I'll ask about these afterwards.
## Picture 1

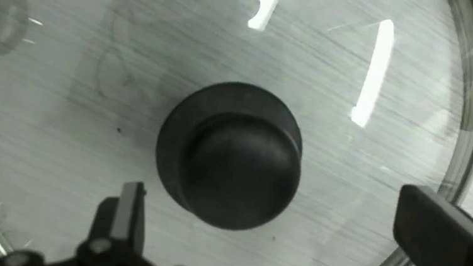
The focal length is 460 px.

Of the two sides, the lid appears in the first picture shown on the left.
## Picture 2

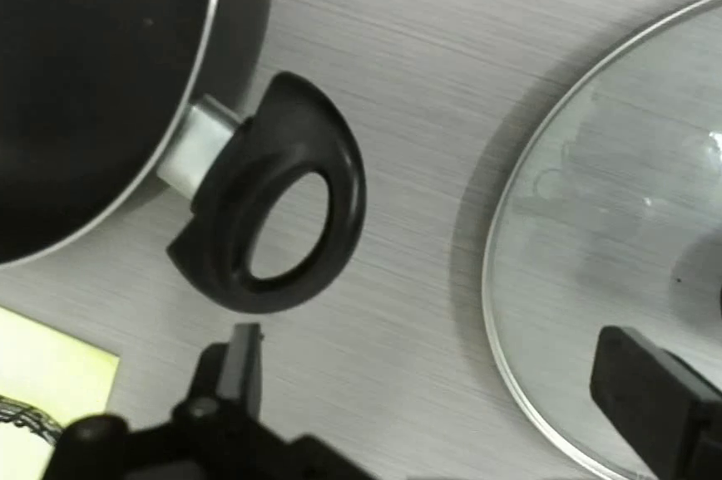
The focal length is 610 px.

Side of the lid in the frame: right.
